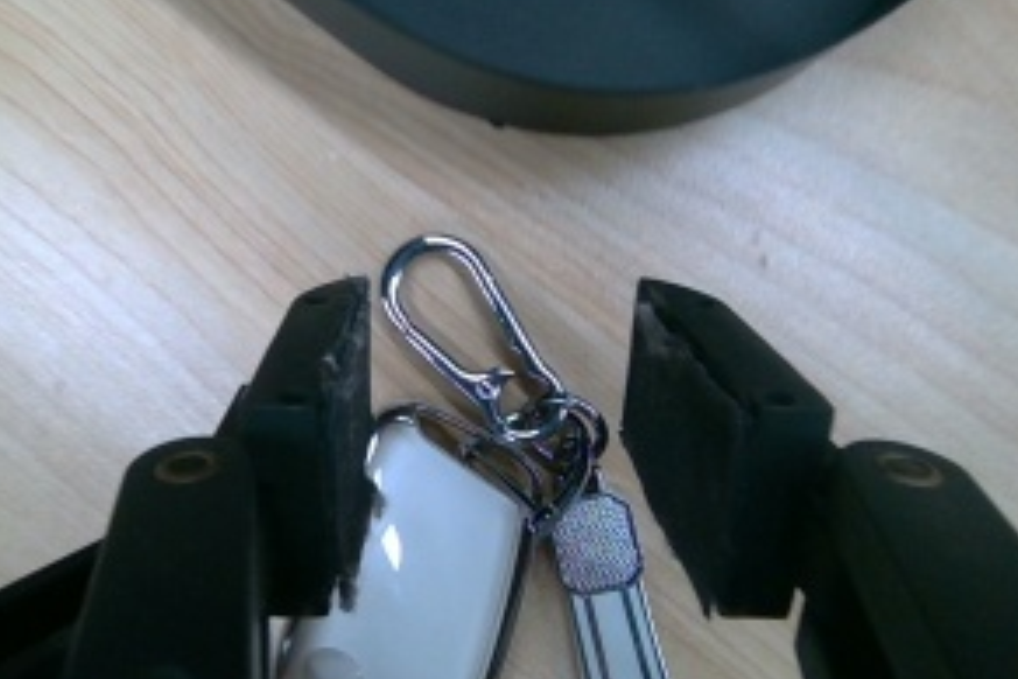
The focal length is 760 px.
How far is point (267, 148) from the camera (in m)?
0.153
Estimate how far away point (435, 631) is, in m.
0.137
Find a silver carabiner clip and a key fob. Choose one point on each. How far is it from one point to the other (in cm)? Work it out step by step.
Silver carabiner clip: at (529, 425), depth ≈ 14.7 cm
Key fob: at (386, 670), depth ≈ 13.7 cm
Offset across the image ≈ 5.1 cm
Depth offset = 14.7 - 13.7 = 1.0 cm
Distance = √(offset across the image² + depth offset²) = √(5.1² + 1.0²) = 5.2 cm
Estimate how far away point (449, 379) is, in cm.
15.0
